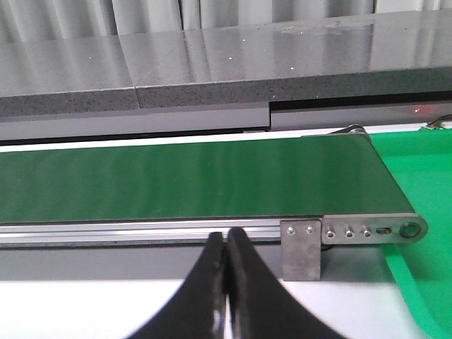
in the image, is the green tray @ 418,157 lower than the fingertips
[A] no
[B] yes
A
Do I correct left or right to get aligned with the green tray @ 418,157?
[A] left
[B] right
B
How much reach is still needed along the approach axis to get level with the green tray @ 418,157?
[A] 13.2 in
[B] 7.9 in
A
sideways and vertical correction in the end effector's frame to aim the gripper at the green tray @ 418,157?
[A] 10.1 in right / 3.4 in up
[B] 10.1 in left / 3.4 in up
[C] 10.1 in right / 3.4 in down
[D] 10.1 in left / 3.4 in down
C
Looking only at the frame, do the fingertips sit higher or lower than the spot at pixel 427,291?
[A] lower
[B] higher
B
